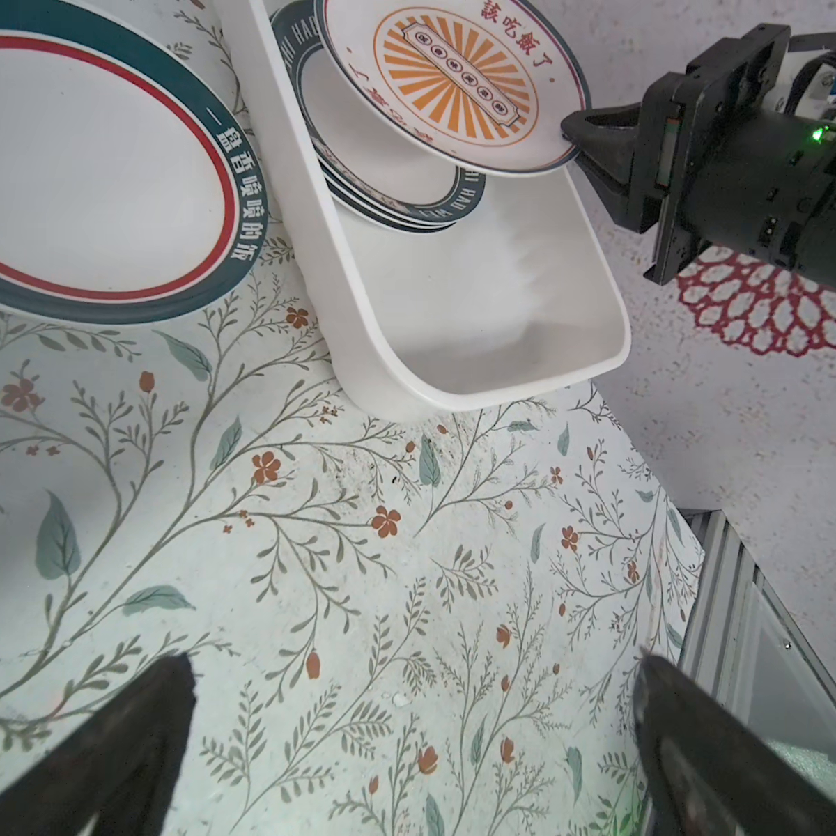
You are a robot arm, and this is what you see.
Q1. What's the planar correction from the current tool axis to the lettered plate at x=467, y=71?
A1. In the end effector's frame, pointing the fingers straight at the lettered plate at x=467, y=71 calls for a shift of 0.032 meters right and 0.137 meters up.

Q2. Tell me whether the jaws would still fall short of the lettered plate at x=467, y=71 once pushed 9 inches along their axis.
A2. yes

